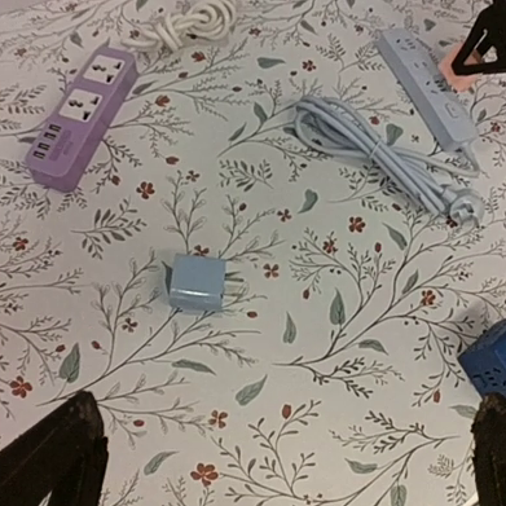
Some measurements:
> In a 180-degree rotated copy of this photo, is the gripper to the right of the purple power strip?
No.
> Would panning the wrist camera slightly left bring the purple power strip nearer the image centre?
Yes.
